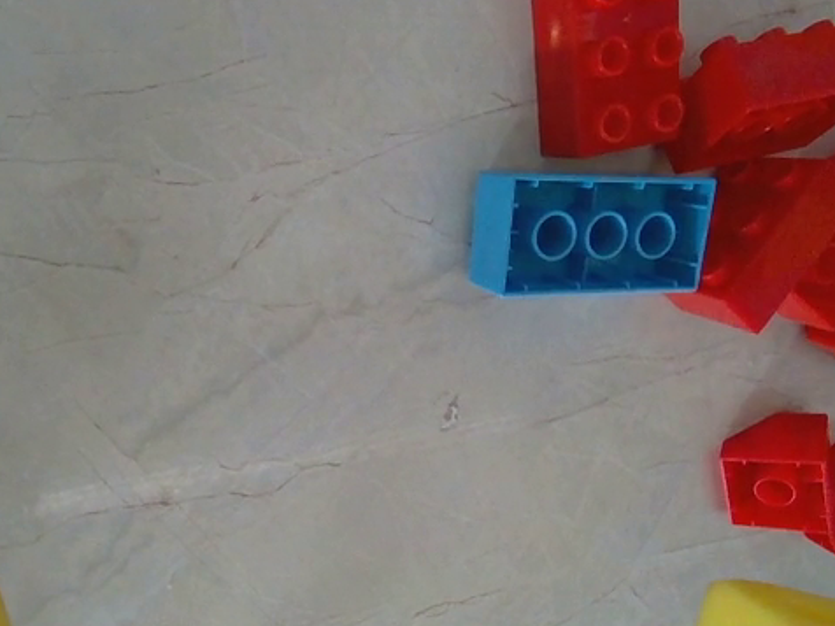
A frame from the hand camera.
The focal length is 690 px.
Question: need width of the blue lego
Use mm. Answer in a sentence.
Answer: The blue lego is roughly 32 millimeters across.

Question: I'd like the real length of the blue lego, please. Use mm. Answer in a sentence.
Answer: The object referred to as the blue lego is roughly 66 millimeters long.

